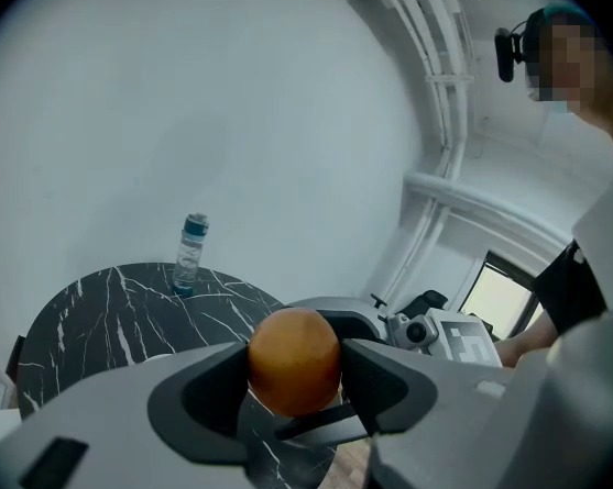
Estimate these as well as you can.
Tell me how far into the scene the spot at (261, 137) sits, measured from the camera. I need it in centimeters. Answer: around 67 centimeters
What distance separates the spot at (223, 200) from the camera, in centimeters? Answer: around 68 centimeters
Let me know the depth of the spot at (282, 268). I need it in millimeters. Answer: around 1059 millimeters
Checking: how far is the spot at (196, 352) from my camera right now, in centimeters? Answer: around 7 centimeters
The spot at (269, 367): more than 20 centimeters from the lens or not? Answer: no
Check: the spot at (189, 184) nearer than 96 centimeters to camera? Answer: yes
